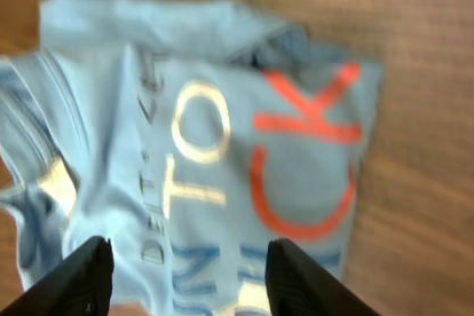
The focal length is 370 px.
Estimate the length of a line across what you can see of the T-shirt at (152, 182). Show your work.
True size ~ 19.3 cm
Edges: (128, 301), (190, 0)
Apparent size = sqrt((190 - 128)**2 + (301 - 0)**2) = 307 px
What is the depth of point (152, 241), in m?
0.21
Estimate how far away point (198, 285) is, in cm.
20.3
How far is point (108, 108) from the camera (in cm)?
20.9
